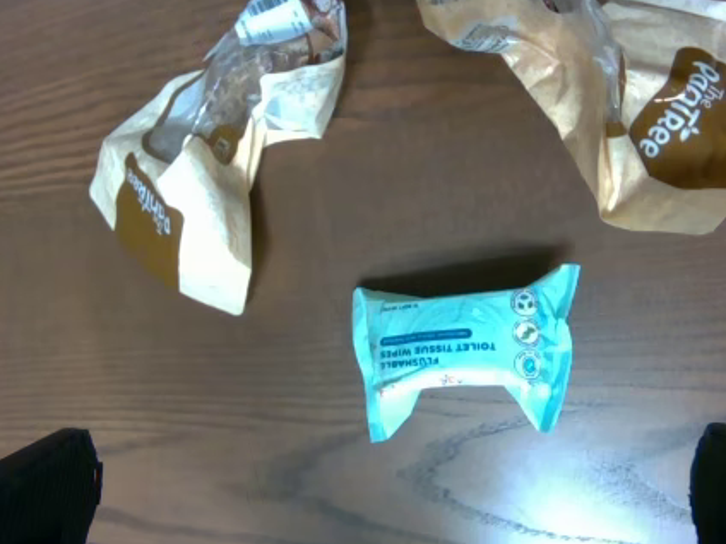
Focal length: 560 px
The scene depth at the spot at (451, 466) is 33 cm.
The estimated depth of the spot at (673, 291) from the camera is 29 cm.
Seen from the camera, of the spot at (565, 29) and the spot at (622, 490) the further one is the spot at (622, 490).
The spot at (259, 532) lies at a distance from the spot at (363, 276) of about 18 cm.
Looking through the camera, the spot at (259, 532) is about 37 cm away.
From the viewpoint of this photo, the spot at (173, 320) is 38 cm away.
From the lens, the spot at (363, 276) is about 34 cm away.
